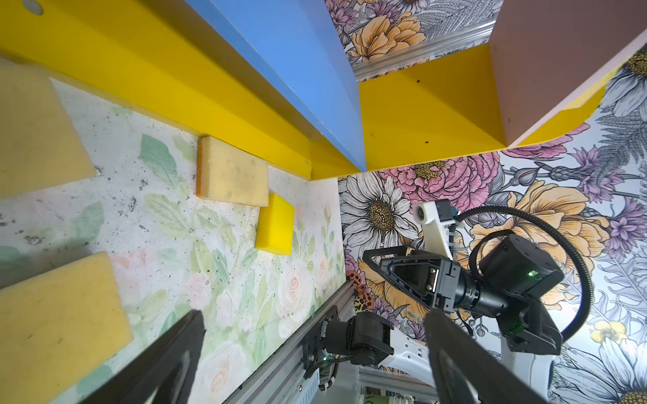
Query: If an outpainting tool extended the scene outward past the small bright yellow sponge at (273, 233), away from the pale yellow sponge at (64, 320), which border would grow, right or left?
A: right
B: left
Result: A
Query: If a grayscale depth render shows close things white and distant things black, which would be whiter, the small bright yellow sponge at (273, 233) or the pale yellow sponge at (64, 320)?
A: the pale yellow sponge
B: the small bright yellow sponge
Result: A
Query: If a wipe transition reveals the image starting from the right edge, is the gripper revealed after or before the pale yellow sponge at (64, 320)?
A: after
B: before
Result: B
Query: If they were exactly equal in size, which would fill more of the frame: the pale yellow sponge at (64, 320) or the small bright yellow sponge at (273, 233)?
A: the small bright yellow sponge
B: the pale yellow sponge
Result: B
